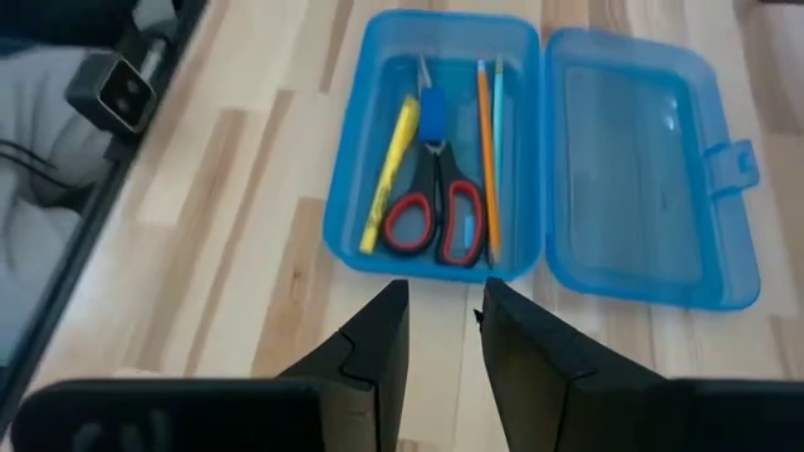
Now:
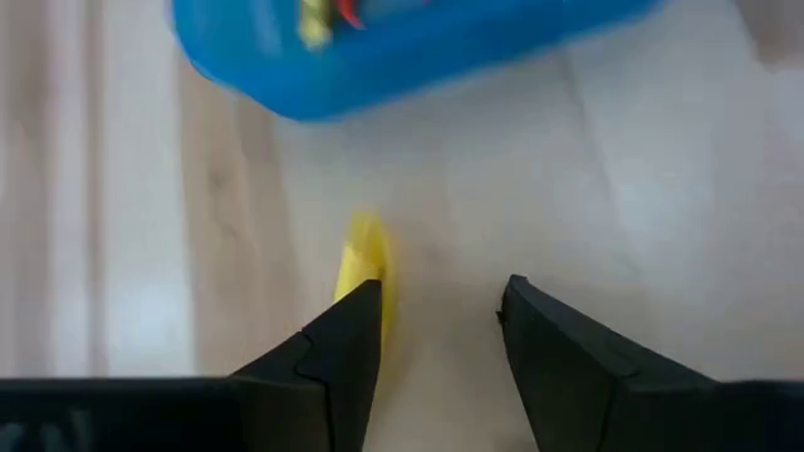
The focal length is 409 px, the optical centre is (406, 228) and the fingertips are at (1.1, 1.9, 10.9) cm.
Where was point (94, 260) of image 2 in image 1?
[215, 290]
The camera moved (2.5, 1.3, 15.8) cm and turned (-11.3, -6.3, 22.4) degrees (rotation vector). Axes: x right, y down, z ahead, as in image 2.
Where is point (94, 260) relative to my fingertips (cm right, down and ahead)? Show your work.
Match in image 1: (215, 290)
Lens distortion: small
Without the rotation = (215, 290) rotated by (11.3, 6.3, -22.4) degrees = (290, 265)
Disparity in x = 290 - 94 = 196 px
Pixels from centre = 290 - 406 = -116 px
Depth = (focal length × move right - pixels from centre × move ahead) / disparity = (409 × 2.5 - (-116) × 15.8) / 196 = (1022.5 - (-1832.8)) / 196 = 2855.3 / 196 = 14.6 cm
Right of the camera ≈ -11.3 cm
Down from the camera ≈ 1.2 cm
From the fingertips = (right, down, depth) - fingertips = (-11.3, 1.2, 14.6) - (1.1, 1.9, 10.9) = (-12.4, -0.7, 3.7) cm
Would closing now pinch that exact spot? no
